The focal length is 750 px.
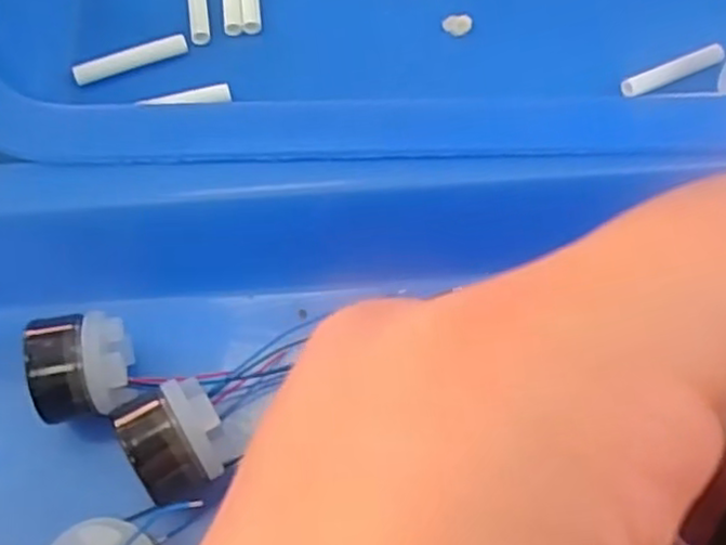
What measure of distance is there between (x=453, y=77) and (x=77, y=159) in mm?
102

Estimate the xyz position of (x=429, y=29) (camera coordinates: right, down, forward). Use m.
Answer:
(0.018, -0.068, 0.213)

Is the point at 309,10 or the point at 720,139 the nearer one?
the point at 720,139

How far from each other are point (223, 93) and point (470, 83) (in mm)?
66

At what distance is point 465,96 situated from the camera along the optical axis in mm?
202

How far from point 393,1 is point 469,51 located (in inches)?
1.07

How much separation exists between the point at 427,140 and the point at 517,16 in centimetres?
5.3

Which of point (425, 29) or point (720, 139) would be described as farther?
point (425, 29)

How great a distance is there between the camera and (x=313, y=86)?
0.655ft

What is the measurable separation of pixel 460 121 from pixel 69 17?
0.107 m

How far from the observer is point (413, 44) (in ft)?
0.689

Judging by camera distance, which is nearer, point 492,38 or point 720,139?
point 720,139

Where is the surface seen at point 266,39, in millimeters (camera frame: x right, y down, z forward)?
(-27, -64, 208)

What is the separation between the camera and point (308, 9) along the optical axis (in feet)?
0.701

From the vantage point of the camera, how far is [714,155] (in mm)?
188

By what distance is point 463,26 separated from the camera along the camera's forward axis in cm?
21.2

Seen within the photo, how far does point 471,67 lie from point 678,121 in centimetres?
5.5

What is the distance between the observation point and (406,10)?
0.216 meters

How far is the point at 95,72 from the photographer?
195 mm

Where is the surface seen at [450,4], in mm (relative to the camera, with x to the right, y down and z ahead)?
(25, -76, 217)

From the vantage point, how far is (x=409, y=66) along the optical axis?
207 mm
